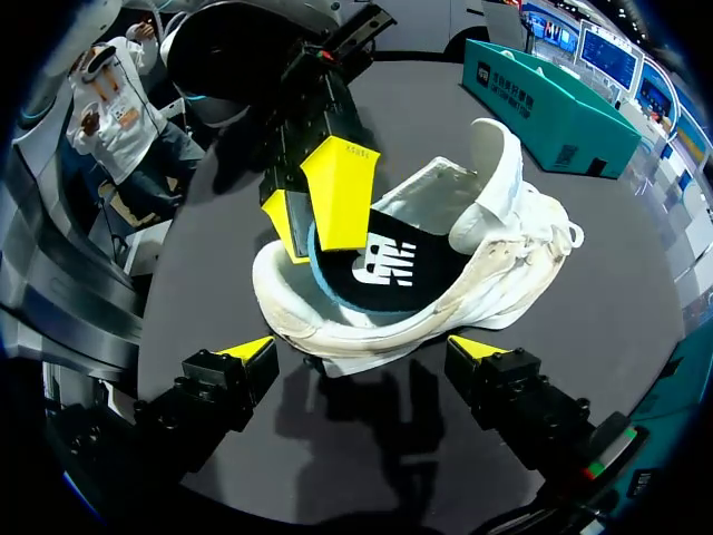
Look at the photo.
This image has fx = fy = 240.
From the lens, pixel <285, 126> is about 4 in away.
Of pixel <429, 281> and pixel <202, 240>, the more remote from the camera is pixel <202, 240>.
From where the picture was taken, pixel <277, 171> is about 5 in away.
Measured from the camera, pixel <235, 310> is 8 in away.
